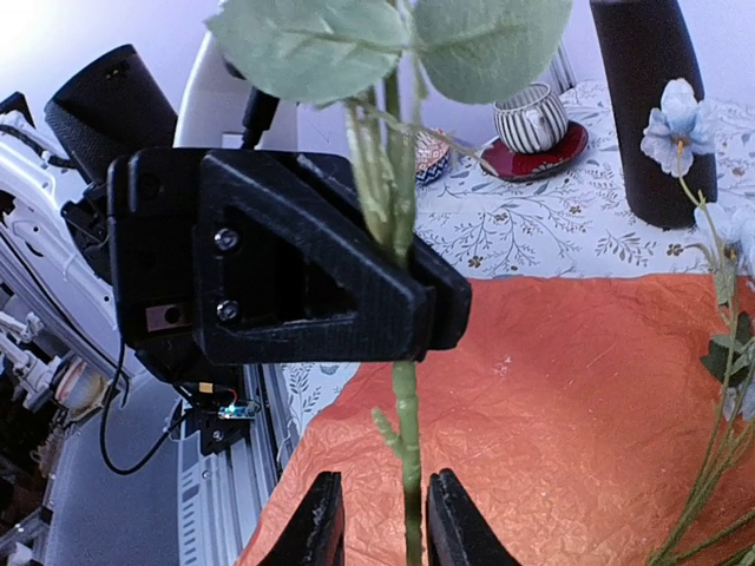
From the middle of the image, which direction, left or right, should a sideways sweep go so that it meets the black vase on its way to the border? -> right
Is the right half of the image free of the black vase? -> no
